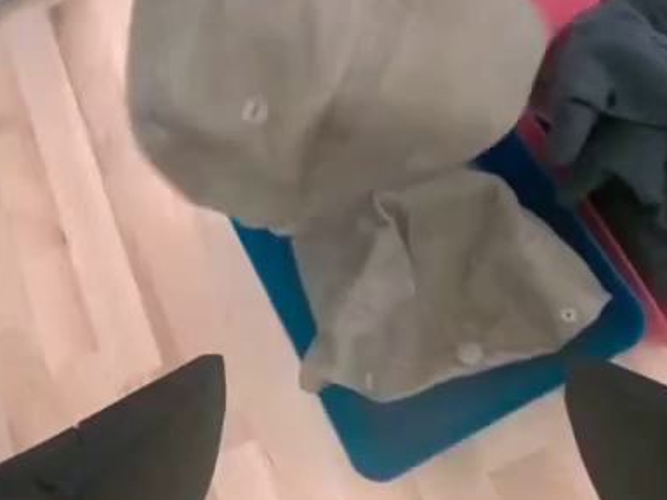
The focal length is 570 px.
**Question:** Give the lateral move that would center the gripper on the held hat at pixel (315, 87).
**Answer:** 2.1 centimeters to the left

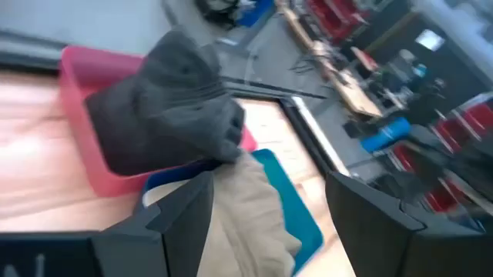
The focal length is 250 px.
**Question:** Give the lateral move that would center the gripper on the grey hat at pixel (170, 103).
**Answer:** 10.5 centimeters to the left

